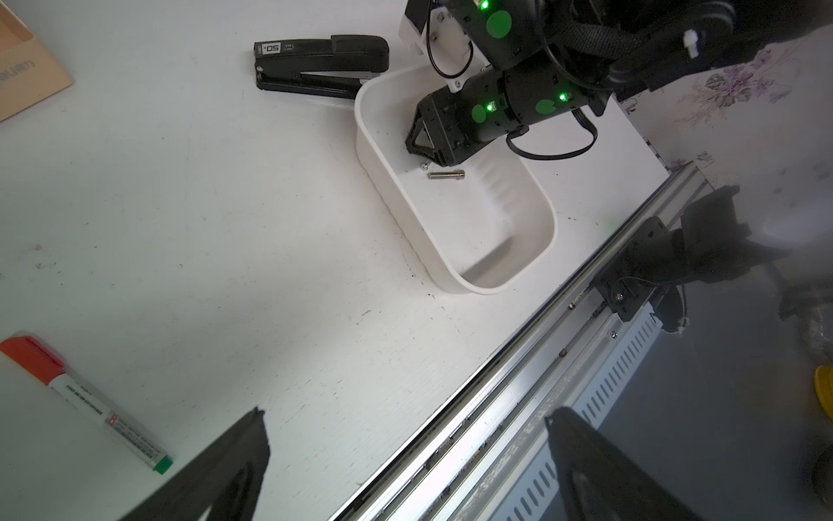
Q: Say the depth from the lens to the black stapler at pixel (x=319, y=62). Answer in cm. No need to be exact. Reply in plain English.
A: Its depth is about 32 centimeters.
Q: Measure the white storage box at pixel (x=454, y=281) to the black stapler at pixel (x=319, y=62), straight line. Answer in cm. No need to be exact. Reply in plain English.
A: 27 centimeters or so.
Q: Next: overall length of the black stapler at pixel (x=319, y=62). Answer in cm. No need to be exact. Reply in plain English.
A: I'd put the black stapler at pixel (x=319, y=62) at 15 centimeters.
